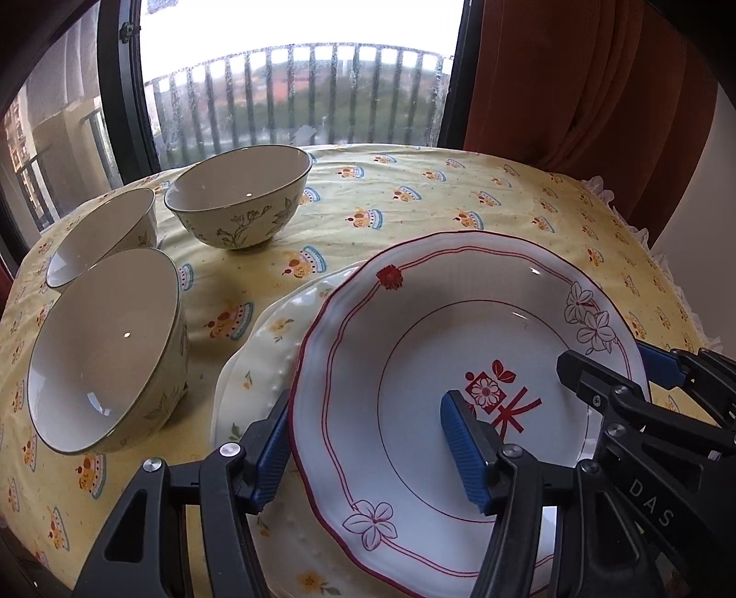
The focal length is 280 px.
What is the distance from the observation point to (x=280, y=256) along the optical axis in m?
0.218

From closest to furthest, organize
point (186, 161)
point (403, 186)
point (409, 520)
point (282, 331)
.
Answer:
point (409, 520), point (282, 331), point (403, 186), point (186, 161)

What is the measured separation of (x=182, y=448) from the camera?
12.3 cm

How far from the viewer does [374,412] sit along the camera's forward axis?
0.114 m

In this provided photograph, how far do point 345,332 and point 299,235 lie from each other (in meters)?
0.154

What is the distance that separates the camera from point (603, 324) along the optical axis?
0.370 feet

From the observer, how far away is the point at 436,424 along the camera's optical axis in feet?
0.382

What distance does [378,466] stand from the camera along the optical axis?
10.0 centimetres

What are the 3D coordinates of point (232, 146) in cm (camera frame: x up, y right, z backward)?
(38.5, -30.8, -48.2)

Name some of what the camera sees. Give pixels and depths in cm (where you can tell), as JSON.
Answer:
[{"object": "pale yellow plate", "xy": [258, 368], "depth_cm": 11.7}, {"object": "white plate", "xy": [442, 350], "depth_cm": 13.2}, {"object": "window", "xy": [299, 83]}]

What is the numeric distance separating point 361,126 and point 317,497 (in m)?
0.637

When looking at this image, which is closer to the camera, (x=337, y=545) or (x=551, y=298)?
(x=337, y=545)

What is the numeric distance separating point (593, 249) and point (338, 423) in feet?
1.263

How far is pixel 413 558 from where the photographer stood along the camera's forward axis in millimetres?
73

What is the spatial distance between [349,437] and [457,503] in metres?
0.054

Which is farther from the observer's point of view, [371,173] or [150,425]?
[371,173]

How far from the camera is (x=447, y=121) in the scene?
0.494 meters

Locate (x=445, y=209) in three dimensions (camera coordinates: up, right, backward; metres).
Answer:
(0.122, 0.081, -0.285)
